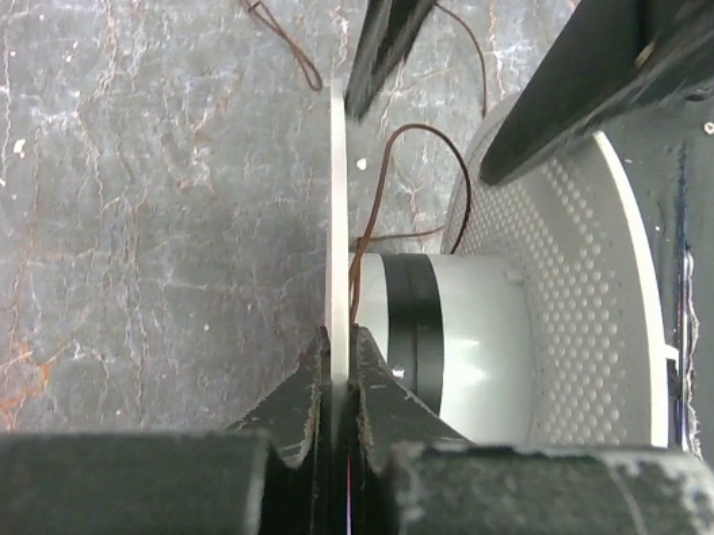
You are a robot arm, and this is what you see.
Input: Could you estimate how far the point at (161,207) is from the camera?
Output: About 309 millimeters from the camera.
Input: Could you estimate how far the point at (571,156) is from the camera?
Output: About 144 millimeters from the camera.
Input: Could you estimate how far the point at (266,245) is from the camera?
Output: About 311 millimeters from the camera.
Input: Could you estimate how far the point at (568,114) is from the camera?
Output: About 128 millimeters from the camera.
